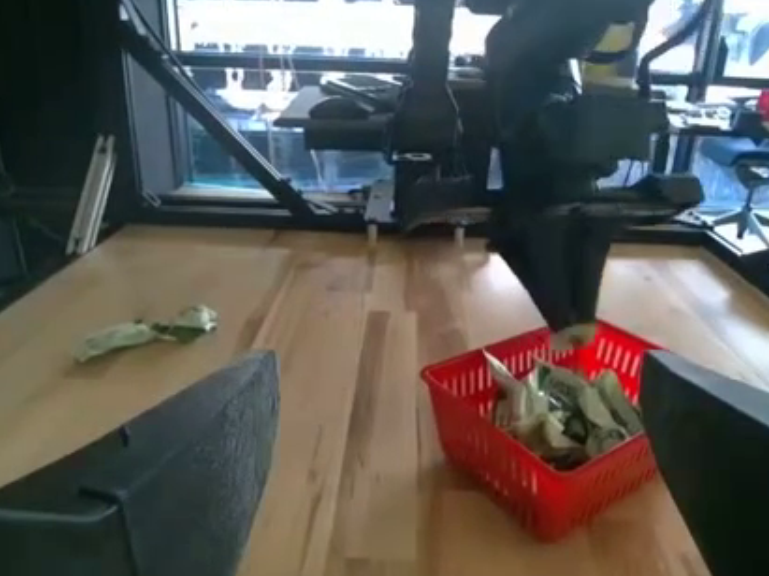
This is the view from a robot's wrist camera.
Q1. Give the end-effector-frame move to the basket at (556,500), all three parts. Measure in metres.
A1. 0.057 meters right, 0.144 meters down, 0.131 meters forward

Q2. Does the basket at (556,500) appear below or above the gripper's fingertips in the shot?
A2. below

